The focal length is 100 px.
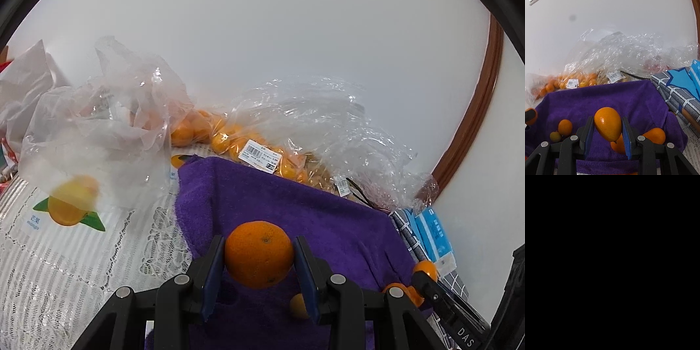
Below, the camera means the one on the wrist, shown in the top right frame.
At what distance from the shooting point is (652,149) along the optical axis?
0.199ft

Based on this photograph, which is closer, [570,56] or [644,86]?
[644,86]

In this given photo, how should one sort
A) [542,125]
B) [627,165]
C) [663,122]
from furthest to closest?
1. [542,125]
2. [663,122]
3. [627,165]

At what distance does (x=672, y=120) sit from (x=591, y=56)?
344 mm

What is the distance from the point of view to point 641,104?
0.23 m

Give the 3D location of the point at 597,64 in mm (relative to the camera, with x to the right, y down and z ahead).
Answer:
(-56, -89, 365)

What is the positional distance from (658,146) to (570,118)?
0.21m

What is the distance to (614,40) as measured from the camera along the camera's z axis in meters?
0.36

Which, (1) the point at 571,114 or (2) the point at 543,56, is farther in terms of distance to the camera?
(2) the point at 543,56

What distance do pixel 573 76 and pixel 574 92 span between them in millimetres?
112

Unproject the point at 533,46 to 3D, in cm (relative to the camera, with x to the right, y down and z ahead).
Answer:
(-39.8, -21.8, 35.2)

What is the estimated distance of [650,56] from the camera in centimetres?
35.0

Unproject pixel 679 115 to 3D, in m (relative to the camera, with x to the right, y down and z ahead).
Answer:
(0.148, 0.059, 0.174)

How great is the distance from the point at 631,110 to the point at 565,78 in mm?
293

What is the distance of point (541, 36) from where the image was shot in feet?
1.10

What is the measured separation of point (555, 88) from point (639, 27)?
0.44 m

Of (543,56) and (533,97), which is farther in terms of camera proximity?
(543,56)

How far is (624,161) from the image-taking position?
101mm

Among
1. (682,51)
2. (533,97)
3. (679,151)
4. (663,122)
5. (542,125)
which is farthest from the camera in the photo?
(682,51)

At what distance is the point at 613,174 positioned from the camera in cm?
10.8

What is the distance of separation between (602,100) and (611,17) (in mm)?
320

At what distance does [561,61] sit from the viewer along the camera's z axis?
0.40 m

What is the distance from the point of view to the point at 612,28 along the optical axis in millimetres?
347
